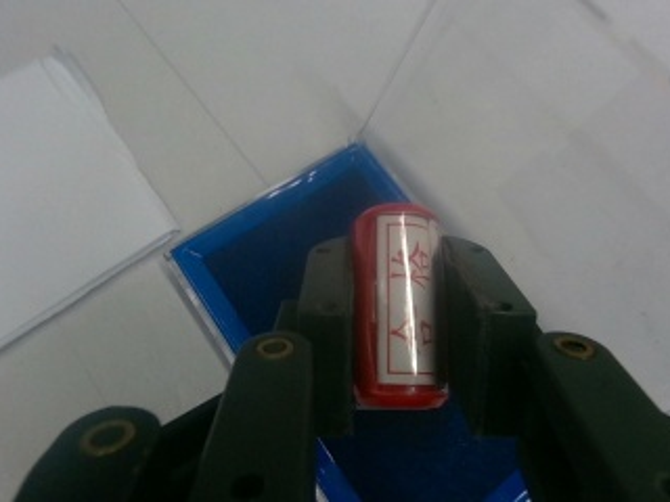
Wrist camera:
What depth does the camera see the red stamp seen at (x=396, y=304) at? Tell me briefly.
The red stamp seen at (x=396, y=304) has a depth from the camera of 90 mm.
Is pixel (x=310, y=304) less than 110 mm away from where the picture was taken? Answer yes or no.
yes
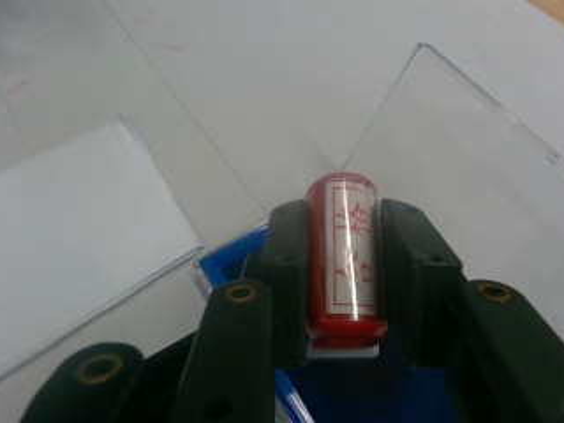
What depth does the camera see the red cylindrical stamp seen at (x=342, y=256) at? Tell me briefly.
The red cylindrical stamp seen at (x=342, y=256) has a depth from the camera of 90 mm.
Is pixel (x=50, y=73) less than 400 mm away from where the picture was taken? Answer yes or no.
yes
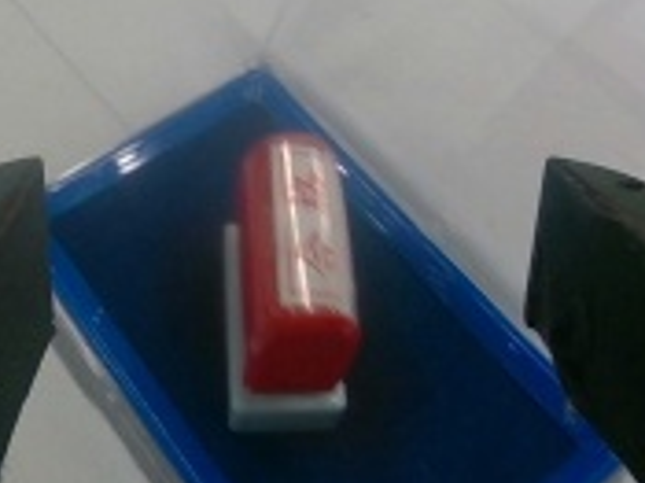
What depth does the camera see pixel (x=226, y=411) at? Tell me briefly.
Pixel (x=226, y=411) has a depth from the camera of 179 mm.
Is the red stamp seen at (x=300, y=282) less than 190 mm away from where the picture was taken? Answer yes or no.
yes
